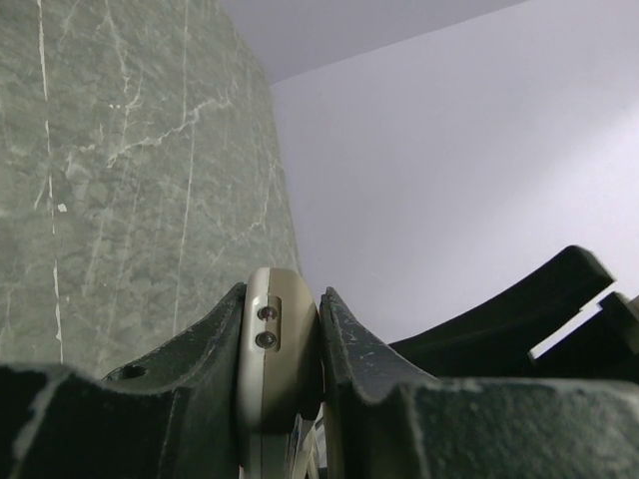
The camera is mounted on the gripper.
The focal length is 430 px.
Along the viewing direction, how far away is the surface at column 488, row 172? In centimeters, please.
83.3 cm

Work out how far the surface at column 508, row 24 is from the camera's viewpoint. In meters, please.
0.875 m

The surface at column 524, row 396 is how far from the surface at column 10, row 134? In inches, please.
12.2 in

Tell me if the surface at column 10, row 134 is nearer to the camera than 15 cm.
No

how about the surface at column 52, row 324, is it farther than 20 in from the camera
No

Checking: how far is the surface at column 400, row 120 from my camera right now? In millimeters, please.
892 mm

